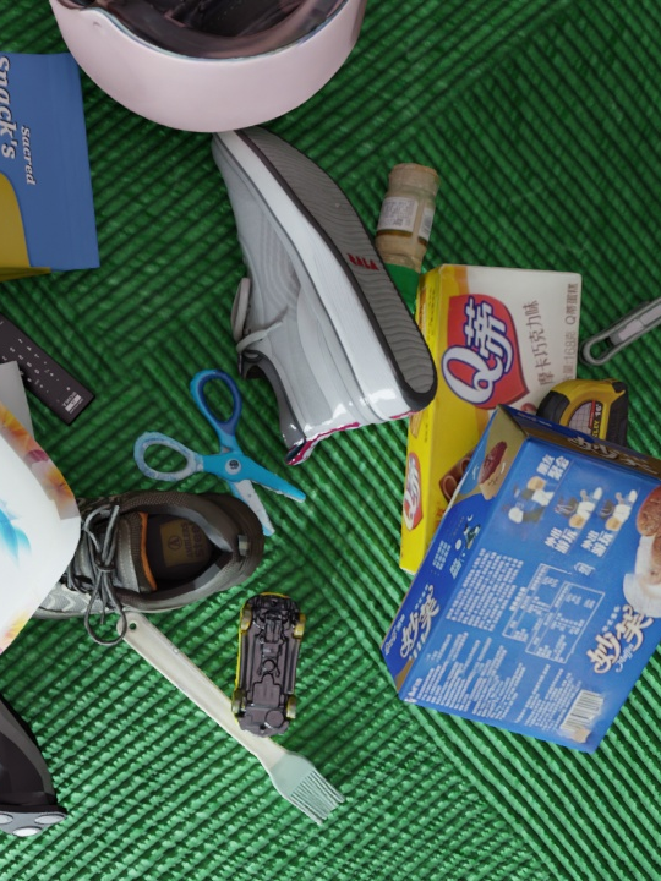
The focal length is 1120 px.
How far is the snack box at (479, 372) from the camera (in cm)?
83.6
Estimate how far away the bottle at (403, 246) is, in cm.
84.2
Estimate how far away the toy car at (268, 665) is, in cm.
83.3
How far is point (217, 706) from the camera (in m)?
0.835
